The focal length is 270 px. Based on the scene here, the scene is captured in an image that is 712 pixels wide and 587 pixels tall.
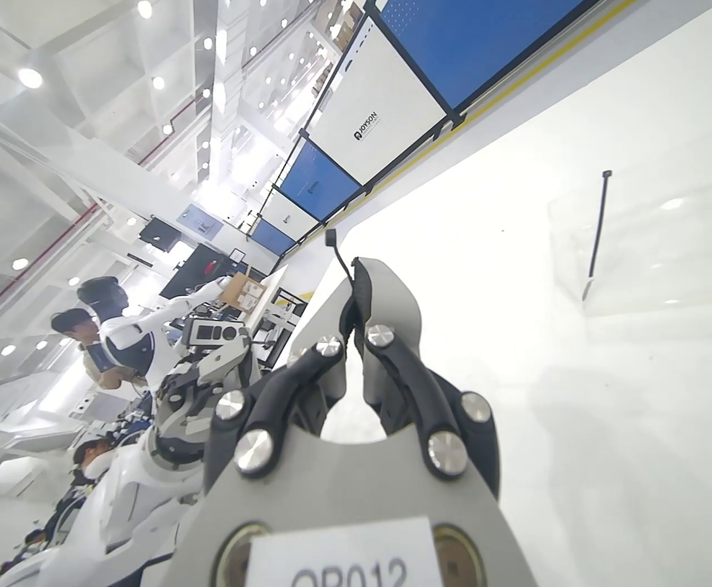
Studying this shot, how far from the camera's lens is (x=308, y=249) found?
13.745 ft

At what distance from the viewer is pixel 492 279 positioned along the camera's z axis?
0.280m

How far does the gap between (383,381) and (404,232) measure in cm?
44.8

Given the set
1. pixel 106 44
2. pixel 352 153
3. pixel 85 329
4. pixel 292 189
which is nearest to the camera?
pixel 85 329

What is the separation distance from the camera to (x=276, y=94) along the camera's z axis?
20.402ft

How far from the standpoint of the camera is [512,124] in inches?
60.14

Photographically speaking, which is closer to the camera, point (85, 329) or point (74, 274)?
point (85, 329)

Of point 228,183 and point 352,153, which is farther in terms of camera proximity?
point 228,183

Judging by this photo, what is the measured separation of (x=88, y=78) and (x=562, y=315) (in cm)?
792.5

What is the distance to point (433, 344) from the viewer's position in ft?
0.963

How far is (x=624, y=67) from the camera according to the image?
293 mm

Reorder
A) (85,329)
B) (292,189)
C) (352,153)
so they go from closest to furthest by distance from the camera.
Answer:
1. (85,329)
2. (352,153)
3. (292,189)

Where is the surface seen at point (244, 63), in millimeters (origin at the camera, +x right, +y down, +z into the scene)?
(-2753, -5098, 5857)

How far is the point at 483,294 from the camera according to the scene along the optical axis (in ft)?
0.911

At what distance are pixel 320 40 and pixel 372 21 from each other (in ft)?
19.403

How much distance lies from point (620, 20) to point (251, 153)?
698.9 cm

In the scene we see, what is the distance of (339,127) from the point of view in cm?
267.8

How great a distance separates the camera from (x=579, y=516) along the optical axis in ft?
0.453

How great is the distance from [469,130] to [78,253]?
7.922m

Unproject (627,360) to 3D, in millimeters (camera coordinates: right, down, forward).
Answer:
(170, 52, 160)

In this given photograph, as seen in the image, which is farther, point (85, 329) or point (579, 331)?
point (85, 329)

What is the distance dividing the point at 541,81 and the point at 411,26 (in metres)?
0.987

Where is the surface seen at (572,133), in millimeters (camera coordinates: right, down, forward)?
(254, -175, 301)
